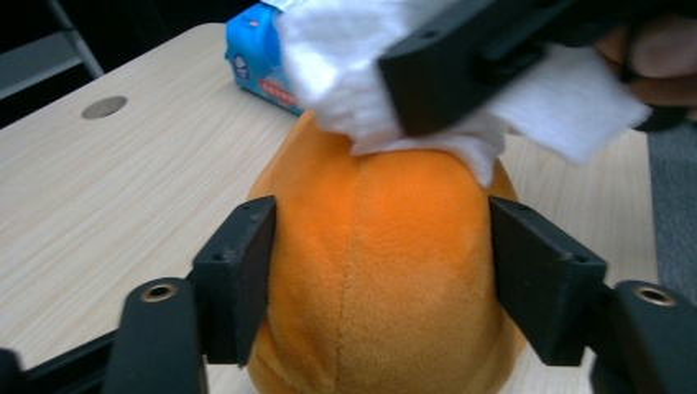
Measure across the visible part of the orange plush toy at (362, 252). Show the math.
Physical span: about 5.2 cm
Endpoints: (273, 252), (490, 252)
Span in the image = 490 - 273 = 217 px
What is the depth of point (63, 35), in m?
1.56
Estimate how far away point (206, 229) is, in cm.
24.9
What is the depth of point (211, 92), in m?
0.40
